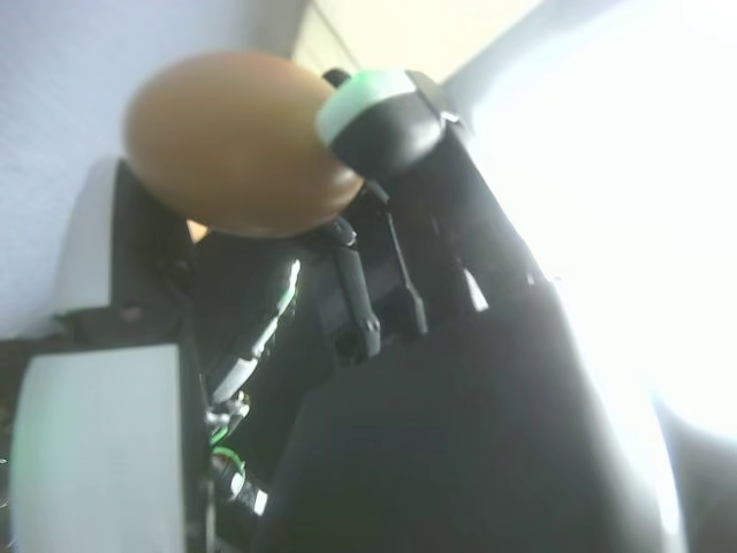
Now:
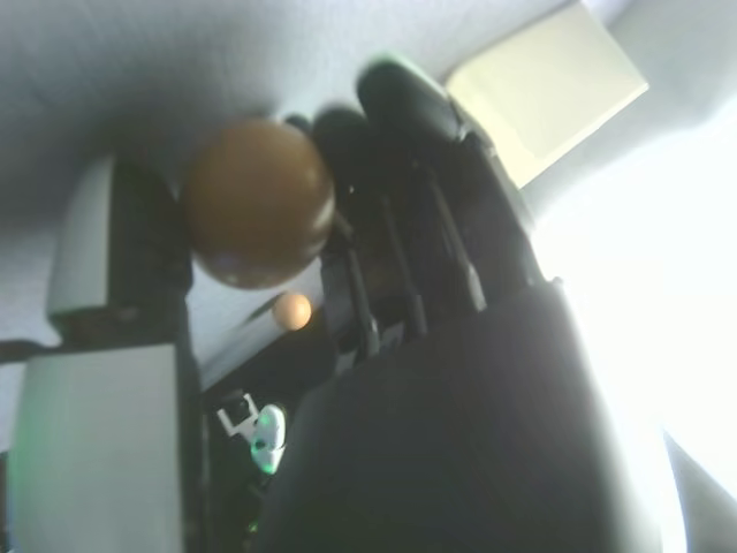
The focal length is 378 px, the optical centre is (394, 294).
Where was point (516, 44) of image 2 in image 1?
out of view
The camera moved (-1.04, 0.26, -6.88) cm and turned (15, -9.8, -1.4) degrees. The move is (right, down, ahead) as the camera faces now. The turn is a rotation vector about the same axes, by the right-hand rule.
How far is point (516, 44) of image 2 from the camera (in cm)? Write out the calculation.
Match in image 1: out of view, so can't triangulate
Depth by eye ≈ 22.4 cm
